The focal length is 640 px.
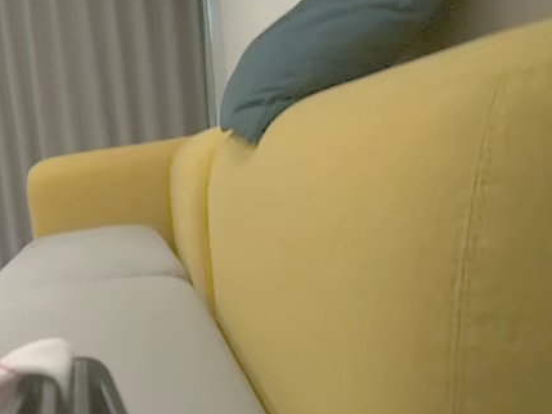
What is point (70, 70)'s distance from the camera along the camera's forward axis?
3473mm

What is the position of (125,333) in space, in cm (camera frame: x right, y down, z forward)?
(-21.5, 18.5, 93.2)

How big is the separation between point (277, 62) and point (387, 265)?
623mm

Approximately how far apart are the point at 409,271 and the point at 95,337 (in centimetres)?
60.9

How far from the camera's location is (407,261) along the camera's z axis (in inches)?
16.76

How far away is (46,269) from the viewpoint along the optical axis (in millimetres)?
1608

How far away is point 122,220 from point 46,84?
1248 millimetres

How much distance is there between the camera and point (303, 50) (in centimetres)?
99.5

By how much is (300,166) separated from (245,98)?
1.156 feet

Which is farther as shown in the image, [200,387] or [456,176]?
[200,387]

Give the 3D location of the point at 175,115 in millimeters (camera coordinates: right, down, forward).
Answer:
(-536, -503, 3597)

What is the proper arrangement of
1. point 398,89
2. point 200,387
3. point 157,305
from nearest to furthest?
point 398,89 < point 200,387 < point 157,305

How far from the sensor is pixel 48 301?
1.184 metres

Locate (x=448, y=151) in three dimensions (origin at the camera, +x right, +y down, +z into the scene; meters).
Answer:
(0.092, -0.028, 0.417)

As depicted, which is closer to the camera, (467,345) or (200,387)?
(467,345)

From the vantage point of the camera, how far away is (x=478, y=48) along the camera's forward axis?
1.573ft

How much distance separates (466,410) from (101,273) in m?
1.208

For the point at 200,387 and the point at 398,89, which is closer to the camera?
the point at 398,89

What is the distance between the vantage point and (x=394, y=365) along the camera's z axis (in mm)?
435

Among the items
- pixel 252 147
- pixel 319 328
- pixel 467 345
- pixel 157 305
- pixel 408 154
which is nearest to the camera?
pixel 467 345

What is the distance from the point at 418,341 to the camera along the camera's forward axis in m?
0.416

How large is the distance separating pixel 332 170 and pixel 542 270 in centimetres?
21.7

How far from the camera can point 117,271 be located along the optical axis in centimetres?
148.7
